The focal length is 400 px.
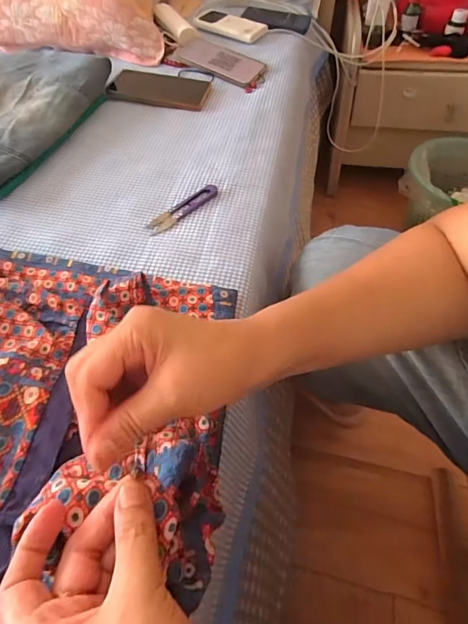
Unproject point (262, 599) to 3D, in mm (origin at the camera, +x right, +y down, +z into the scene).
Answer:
(29, 269, 511)

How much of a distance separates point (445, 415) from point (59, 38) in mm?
840

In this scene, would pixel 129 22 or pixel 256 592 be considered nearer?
pixel 256 592

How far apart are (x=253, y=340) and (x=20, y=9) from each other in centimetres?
79.6

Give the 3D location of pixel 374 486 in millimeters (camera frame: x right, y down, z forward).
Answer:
(242, 264, 806)

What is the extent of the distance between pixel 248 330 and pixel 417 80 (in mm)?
870

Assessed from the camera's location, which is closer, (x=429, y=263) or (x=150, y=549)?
(x=150, y=549)

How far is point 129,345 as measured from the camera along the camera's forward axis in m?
0.24

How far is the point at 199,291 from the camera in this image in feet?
1.29

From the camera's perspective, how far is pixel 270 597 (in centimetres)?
53.1

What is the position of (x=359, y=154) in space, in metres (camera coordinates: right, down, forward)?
(0.343, -0.441, 1.003)

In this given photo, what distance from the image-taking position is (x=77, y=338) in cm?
38.1

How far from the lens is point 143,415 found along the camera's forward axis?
243mm

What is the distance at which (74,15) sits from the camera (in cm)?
60.4

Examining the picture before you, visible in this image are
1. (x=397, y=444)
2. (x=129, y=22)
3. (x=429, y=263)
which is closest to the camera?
(x=429, y=263)

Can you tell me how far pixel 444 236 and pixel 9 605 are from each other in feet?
1.19

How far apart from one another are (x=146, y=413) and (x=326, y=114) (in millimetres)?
979

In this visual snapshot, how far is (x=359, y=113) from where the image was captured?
0.91 meters

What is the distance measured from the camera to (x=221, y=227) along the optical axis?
460 mm

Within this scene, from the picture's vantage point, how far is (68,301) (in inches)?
15.15

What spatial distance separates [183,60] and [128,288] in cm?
49.9

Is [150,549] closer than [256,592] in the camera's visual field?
Yes

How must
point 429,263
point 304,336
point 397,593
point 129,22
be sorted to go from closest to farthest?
point 304,336 < point 429,263 < point 129,22 < point 397,593
